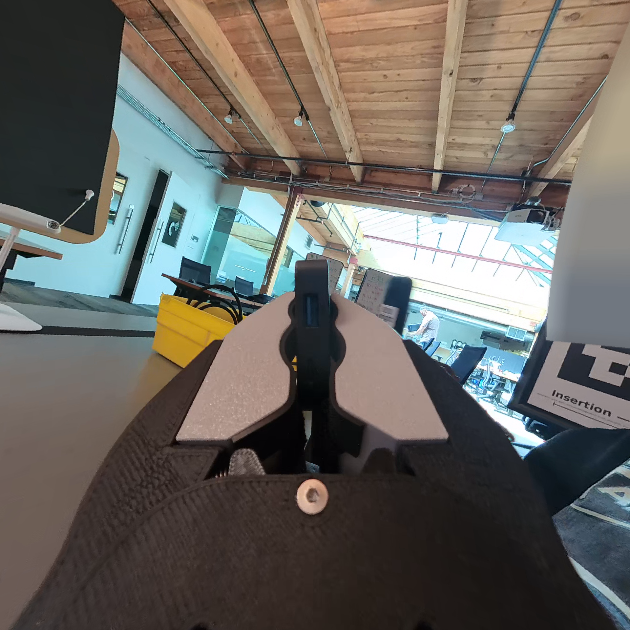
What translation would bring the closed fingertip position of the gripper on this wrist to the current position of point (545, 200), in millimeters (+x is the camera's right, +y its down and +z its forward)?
(2971, -1457, 3257)

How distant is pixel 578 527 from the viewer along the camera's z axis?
0.166m

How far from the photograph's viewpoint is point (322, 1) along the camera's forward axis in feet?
7.569

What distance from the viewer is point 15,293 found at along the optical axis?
3037 millimetres

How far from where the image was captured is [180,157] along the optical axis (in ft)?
15.669

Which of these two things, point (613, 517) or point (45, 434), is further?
point (45, 434)

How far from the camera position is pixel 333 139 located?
4096mm

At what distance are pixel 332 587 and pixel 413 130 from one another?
4.307m

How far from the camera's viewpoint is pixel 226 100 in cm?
394.4

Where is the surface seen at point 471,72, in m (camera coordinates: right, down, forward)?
(1.471, -2.282, 2.486)

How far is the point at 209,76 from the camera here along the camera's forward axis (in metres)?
3.599

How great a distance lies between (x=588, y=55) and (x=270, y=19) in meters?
2.779

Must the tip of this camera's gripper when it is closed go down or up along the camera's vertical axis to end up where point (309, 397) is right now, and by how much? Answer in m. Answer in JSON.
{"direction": "down", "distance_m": 0.043}

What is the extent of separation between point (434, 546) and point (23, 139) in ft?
2.024

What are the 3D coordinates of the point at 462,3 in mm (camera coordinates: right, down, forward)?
(1025, -2158, 1833)

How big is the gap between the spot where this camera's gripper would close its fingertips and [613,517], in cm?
22.2

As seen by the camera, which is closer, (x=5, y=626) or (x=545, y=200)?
(x=5, y=626)

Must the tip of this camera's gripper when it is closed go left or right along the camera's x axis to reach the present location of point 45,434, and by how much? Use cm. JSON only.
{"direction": "left", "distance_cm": 21.2}

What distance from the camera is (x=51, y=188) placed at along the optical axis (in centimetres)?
40.3

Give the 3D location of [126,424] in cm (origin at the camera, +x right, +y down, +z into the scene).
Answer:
(-18.1, 10.5, 25.4)

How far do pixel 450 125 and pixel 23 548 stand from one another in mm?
4210

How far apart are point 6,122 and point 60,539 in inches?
20.59

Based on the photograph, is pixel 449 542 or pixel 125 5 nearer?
pixel 449 542

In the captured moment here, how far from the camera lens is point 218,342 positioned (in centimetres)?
9.3

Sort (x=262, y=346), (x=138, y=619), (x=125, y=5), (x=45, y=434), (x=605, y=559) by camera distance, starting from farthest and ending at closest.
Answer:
(x=125, y=5) → (x=45, y=434) → (x=605, y=559) → (x=262, y=346) → (x=138, y=619)

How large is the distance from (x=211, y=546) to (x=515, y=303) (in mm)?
6260

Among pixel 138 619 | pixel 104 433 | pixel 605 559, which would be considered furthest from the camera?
pixel 104 433
